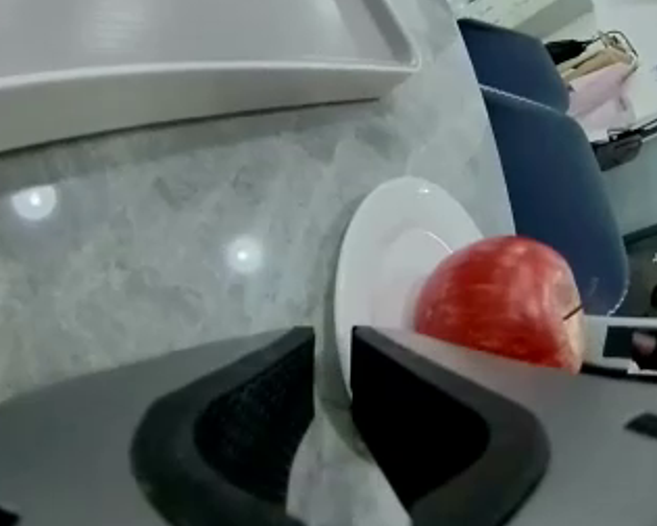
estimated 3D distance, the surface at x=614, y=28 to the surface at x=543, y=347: 417.6 centimeters
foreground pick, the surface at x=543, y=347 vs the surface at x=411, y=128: the surface at x=543, y=347
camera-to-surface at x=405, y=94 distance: 21.9 centimeters
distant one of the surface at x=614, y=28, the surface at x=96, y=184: the surface at x=614, y=28
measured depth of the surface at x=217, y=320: 10.7 centimeters
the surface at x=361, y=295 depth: 14.6 centimeters
